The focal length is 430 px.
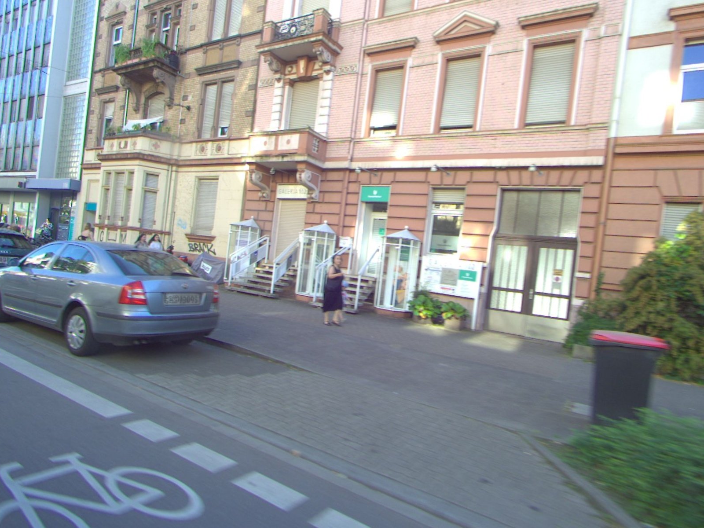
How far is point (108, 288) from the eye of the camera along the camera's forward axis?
546 centimetres

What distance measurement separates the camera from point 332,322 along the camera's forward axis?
395 inches

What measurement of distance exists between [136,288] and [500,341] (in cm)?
805

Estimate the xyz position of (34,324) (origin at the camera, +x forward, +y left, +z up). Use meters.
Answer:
(7.10, 5.11, -0.95)

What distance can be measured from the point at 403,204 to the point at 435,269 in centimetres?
228

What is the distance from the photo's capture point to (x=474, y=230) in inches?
471

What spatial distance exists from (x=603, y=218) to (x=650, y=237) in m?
1.07

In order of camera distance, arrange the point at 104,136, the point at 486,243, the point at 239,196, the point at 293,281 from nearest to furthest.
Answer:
the point at 486,243 < the point at 293,281 < the point at 239,196 < the point at 104,136

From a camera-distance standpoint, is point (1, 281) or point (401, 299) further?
point (401, 299)

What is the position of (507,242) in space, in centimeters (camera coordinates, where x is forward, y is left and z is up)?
(1175, -424, 56)

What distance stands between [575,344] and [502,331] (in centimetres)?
262

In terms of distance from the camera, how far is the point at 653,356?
14.1 ft

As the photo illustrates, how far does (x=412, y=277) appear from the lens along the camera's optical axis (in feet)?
41.6

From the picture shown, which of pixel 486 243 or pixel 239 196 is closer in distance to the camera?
pixel 486 243

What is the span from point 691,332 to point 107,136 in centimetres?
2228

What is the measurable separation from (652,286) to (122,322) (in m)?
9.21

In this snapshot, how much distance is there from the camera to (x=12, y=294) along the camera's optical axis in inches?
263

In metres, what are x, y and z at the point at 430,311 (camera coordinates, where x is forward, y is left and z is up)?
(11.47, -2.08, -1.21)

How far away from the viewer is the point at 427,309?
1159cm

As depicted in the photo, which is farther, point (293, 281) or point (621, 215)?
point (293, 281)

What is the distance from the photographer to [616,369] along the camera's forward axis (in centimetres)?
444

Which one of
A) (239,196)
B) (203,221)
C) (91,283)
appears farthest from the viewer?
(203,221)

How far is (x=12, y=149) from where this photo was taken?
27995 mm
